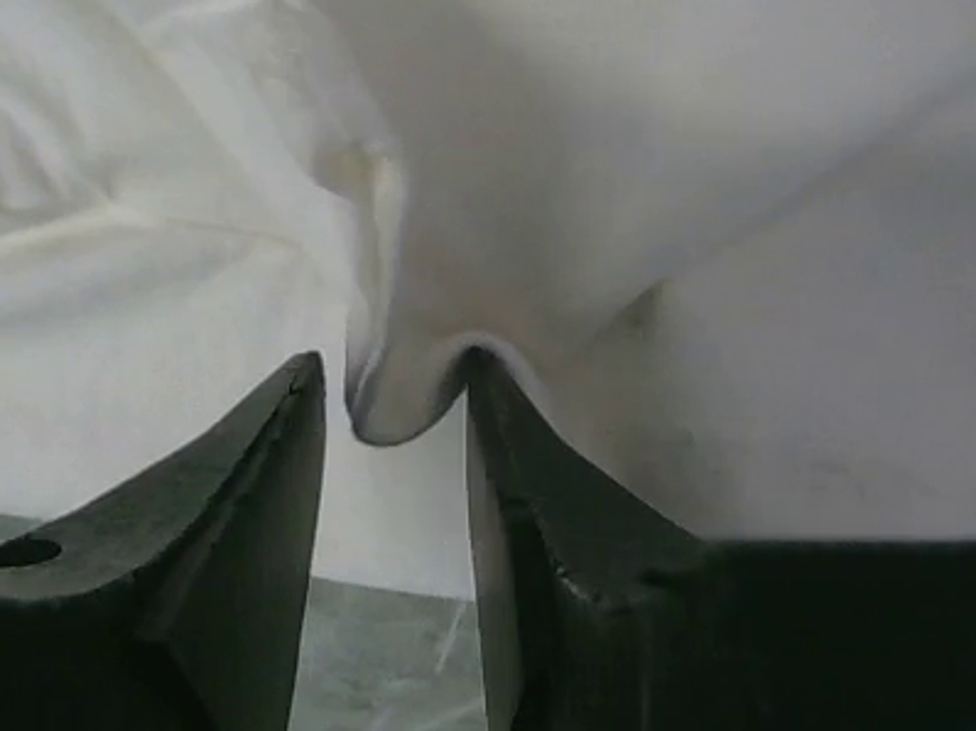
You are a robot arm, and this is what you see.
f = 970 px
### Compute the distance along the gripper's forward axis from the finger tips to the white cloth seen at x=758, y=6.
25 mm.

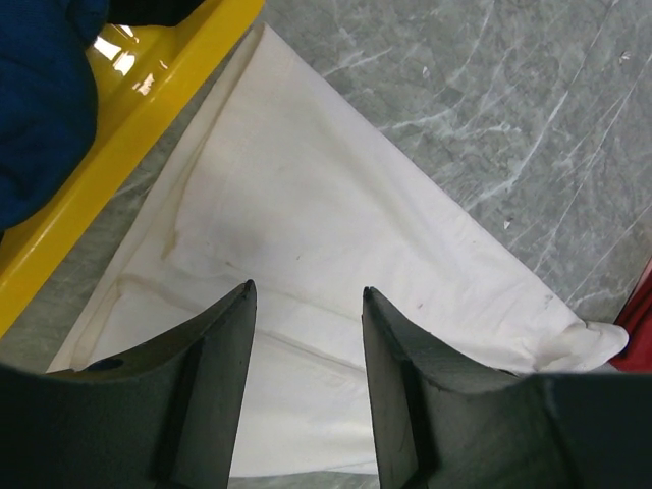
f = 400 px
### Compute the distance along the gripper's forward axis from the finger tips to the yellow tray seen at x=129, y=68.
91 mm.

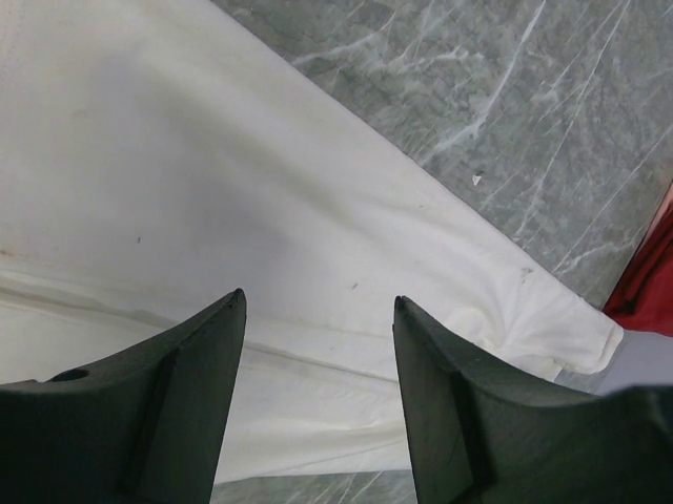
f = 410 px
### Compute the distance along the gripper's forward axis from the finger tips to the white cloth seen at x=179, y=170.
71 mm.

